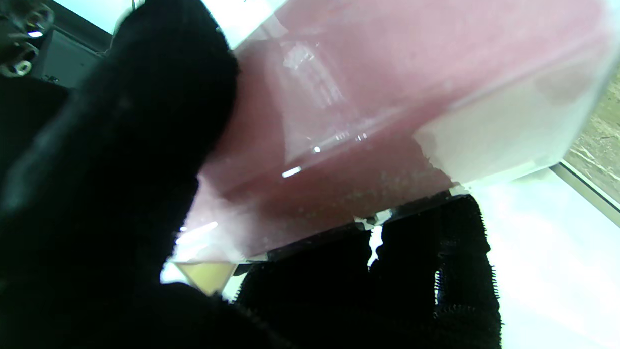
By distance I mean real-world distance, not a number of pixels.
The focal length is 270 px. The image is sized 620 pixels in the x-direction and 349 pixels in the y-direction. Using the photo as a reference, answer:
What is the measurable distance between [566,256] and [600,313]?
0.278ft

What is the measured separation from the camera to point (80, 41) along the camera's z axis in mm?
1762

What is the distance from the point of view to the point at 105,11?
1.62 meters

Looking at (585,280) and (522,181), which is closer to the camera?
(585,280)

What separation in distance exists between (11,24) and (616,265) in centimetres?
68.3

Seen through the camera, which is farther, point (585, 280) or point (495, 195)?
point (495, 195)

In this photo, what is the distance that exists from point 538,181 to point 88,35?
7.979 feet

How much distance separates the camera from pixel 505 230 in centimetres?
48.7

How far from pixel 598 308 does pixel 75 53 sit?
254.9cm

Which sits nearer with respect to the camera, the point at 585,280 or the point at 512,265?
the point at 585,280

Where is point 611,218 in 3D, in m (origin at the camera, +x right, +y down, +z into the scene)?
(0.463, 0.068, 0.402)

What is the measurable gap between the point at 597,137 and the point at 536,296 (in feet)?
0.94

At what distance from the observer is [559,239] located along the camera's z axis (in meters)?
0.44

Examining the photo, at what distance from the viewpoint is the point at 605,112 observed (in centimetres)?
24.5

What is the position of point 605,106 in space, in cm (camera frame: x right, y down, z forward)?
(26.8, -6.2, 23.9)

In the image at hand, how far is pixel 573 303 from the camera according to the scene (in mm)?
400

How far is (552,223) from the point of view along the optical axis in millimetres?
448

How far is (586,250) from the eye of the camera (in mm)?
410

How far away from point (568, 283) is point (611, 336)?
7.8cm

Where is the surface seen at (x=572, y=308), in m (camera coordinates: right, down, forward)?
(0.400, 0.204, 0.399)

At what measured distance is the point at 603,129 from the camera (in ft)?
0.87
